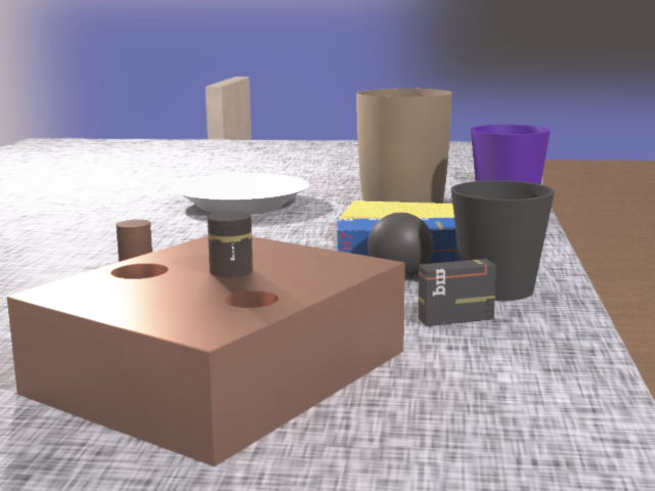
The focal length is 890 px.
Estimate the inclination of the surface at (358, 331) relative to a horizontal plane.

90°

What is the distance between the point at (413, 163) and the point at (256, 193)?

0.209 m

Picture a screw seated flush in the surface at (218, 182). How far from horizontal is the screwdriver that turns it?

55°

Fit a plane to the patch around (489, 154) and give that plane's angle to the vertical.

7°

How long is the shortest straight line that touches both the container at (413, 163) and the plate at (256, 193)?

0.058 m

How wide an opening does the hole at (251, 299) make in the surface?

0.030 m

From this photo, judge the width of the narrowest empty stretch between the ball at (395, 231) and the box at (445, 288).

0.075 m

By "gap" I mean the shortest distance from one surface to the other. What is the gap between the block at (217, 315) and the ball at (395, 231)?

0.113 m

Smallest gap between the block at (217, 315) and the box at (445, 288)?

0.047 m

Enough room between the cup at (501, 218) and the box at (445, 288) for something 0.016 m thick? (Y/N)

Y

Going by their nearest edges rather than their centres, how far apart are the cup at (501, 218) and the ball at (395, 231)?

0.024 m

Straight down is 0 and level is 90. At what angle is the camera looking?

75°

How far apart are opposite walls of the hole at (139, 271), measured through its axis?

0.035 m

